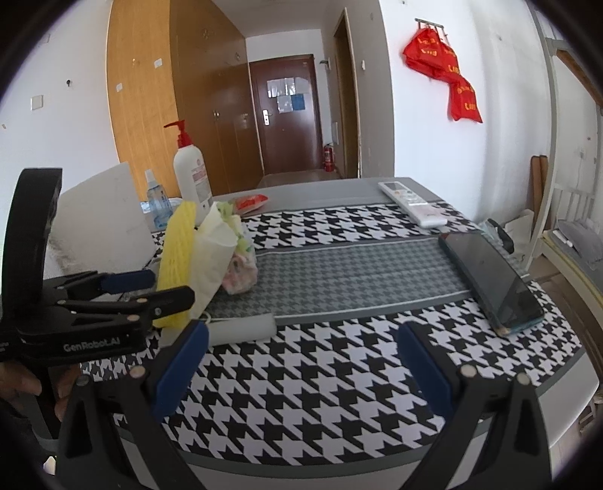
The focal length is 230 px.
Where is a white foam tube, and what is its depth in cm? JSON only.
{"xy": [241, 328], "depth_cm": 17.8}
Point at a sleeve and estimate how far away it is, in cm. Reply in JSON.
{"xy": [177, 260], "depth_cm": 16.7}
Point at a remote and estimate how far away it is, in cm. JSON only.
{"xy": [411, 204], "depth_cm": 32.8}
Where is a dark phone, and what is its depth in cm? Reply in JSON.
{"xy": [490, 279], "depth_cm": 18.2}
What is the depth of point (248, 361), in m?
0.162
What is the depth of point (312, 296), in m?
0.216
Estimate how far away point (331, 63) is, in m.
2.236
